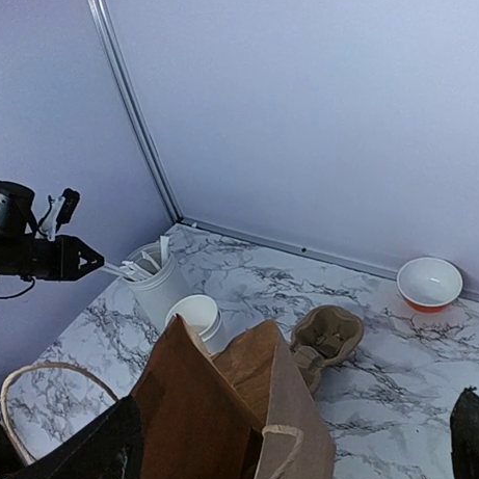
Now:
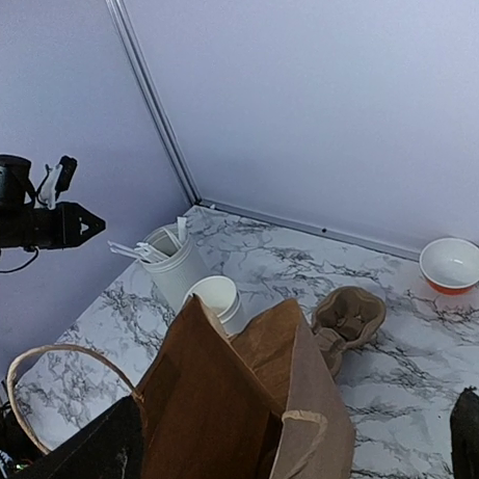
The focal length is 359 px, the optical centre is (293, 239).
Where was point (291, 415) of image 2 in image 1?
[270, 429]
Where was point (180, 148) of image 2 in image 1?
[163, 166]
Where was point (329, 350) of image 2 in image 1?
[309, 367]
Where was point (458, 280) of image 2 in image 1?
[435, 298]
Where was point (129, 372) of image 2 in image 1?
[113, 387]
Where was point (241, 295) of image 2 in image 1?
[222, 314]
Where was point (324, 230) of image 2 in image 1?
[304, 249]
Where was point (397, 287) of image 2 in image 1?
[375, 305]
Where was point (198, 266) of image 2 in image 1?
[180, 284]
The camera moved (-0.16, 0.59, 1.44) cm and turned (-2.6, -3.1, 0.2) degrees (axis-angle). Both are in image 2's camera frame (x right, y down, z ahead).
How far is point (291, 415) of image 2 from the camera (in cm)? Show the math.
Match in image 1: (270, 429)
Lens distortion: too large to triangulate
Depth by eye ≈ 18.1 cm
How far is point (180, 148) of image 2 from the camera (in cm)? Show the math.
Match in image 1: (163, 166)
Lens distortion: too large to triangulate
Depth by eye ≈ 92.7 cm
